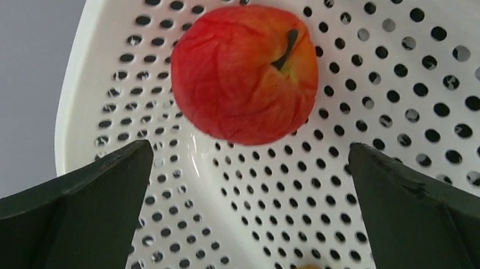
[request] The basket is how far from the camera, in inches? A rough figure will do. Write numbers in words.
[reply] Seven inches
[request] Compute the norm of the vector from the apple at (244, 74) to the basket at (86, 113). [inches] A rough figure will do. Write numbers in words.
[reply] Four inches
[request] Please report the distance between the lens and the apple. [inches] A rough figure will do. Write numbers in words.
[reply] Five inches
